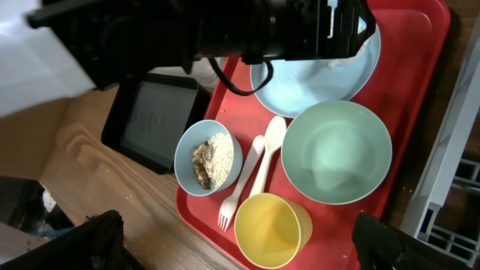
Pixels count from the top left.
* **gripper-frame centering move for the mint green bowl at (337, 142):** 12.9 cm right; 6.9 cm down.
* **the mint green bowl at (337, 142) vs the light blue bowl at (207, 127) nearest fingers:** The mint green bowl.
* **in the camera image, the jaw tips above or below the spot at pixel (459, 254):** Above.
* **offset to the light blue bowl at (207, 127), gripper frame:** 5.2 cm left; 8.6 cm down; 29.9 cm forward.
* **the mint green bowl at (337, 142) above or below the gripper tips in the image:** Above.
